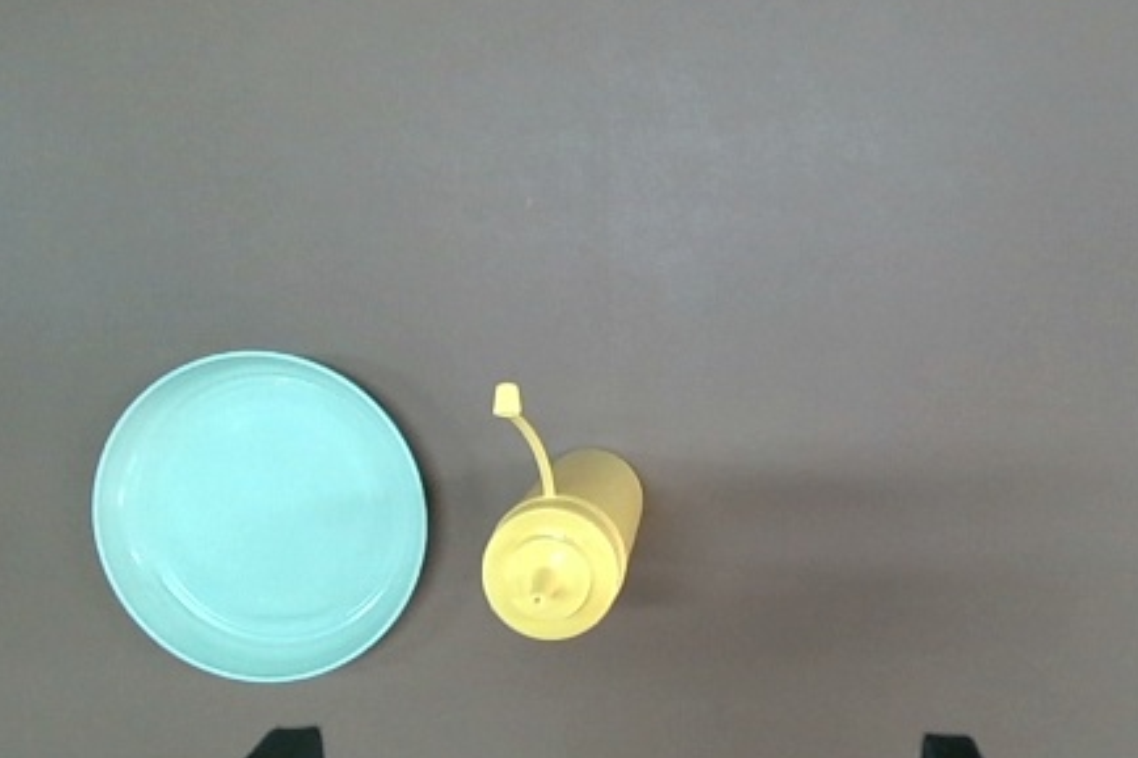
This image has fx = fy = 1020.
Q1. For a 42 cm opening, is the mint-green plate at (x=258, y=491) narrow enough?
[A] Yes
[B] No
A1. [A]

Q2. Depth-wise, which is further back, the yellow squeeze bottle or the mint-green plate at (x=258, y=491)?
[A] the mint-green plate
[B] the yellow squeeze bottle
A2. [A]

